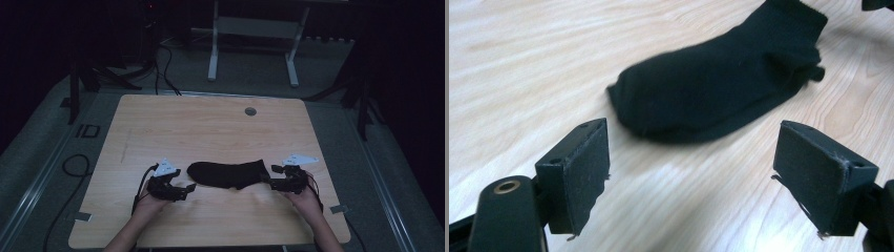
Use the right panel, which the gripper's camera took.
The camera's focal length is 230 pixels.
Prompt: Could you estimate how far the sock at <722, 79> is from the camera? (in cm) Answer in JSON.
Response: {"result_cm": 18}

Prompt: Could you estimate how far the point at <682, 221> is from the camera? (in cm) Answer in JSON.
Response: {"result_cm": 12}

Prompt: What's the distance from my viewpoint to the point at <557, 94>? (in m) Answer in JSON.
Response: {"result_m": 0.16}

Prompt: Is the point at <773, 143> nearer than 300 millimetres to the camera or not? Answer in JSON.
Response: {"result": true}

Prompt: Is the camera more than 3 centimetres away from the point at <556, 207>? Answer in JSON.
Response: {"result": true}

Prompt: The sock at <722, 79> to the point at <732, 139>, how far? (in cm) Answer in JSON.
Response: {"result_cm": 5}

